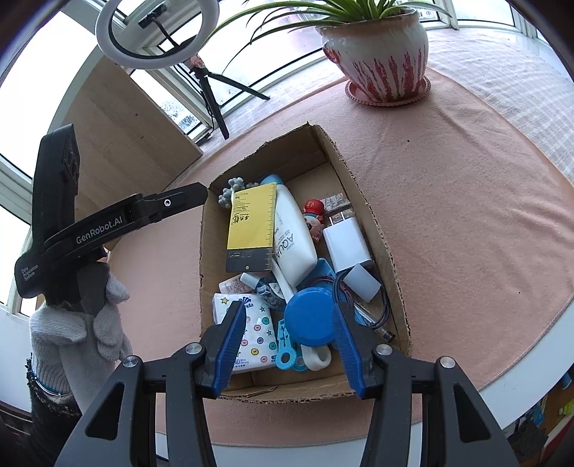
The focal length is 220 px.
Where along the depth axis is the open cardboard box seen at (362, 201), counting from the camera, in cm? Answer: Roughly 16.3 centimeters.
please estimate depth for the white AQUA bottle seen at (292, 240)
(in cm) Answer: Roughly 18.9 centimeters.
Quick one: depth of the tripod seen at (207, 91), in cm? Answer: Roughly 36.4 centimeters.
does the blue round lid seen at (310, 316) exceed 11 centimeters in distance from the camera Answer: Yes.
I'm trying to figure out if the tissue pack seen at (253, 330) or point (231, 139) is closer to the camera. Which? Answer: The tissue pack seen at (253, 330).
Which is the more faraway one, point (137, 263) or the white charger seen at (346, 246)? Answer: Point (137, 263).
